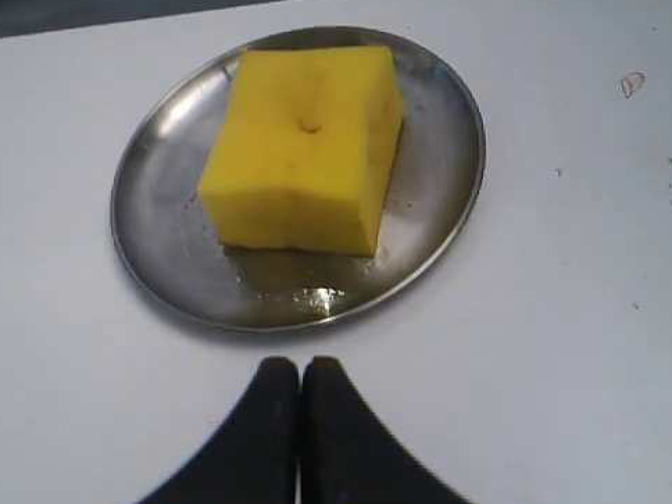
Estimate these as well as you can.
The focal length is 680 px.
What's the camera depth reading for the round steel plate in meters?
=> 0.447 metres
Tell me if the yellow sponge is wider than 0.077 metres. Yes or no?
=> yes
So how far away from us is the yellow sponge in this picture in meters?
=> 0.414 metres
